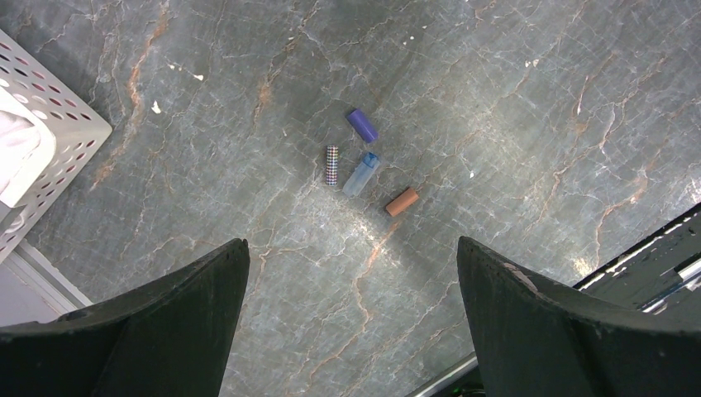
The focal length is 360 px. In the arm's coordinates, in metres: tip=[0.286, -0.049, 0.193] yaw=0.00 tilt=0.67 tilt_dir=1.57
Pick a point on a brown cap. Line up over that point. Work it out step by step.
Brown cap: at (407, 198)
Where the gripper would land: (354, 179)
Error right in the image ≈ 0.049 m
Error up in the image ≈ -0.017 m
Image right, in the arm's axes = (cos(yaw), sin(yaw)) = (cos(0.00), sin(0.00)) = (1.000, 0.000)
Image up, in the arm's axes = (-sin(yaw), cos(yaw)) = (0.000, 1.000)
Move = error right × image right + error up × image up = 0.049 × (1.000, 0.000) + (-0.017) × (0.000, 1.000) = (0.049, -0.017) m
Goal = tip + move = (0.286, -0.049) + (0.049, -0.017) = (0.335, -0.066) m
Distance to move = √(0.049² + (-0.017)²) = 0.052 m
Lined up already (within 0.02 m)? 0.052 ≥ 0.02, so no
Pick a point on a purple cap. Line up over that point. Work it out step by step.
Purple cap: at (356, 117)
Where the gripper would land: (354, 179)
Error right in the image ≈ 0.002 m
Error up in the image ≈ 0.054 m
Image right, in the arm's axes = (cos(yaw), sin(yaw)) = (cos(0.00), sin(0.00)) = (1.000, 0.000)
Image up, in the arm's axes = (-sin(yaw), cos(yaw)) = (0.000, 1.000)
Move = error right × image right + error up × image up = 0.002 × (1.000, 0.000) + 0.054 × (0.000, 1.000) = (0.002, 0.054) m
Goal = tip + move = (0.286, -0.049) + (0.002, 0.054) = (0.288, 0.005) m
Distance to move = √(0.002² + 0.054²) = 0.054 m
Lined up already (within 0.02 m)? 0.054 ≥ 0.02, so no
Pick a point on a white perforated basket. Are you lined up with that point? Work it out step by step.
White perforated basket: at (37, 98)
Where the gripper would land: (354, 179)
Error right in the image ≈ -0.228 m
Error up in the image ≈ 0.069 m
Image right, in the arm's axes = (cos(yaw), sin(yaw)) = (cos(0.00), sin(0.00)) = (1.000, 0.000)
Image up, in the arm's axes = (-sin(yaw), cos(yaw)) = (0.000, 1.000)
Move = error right × image right + error up × image up = -0.228 × (1.000, 0.000) + 0.069 × (0.000, 1.000) = (-0.228, 0.069) m
Goal = tip + move = (0.286, -0.049) + (-0.228, 0.069) = (0.058, 0.020) m
Distance to move = √((-0.228)² + 0.069²) = 0.238 m
Lined up (within 0.02 m)? 0.238 ≥ 0.02, so no
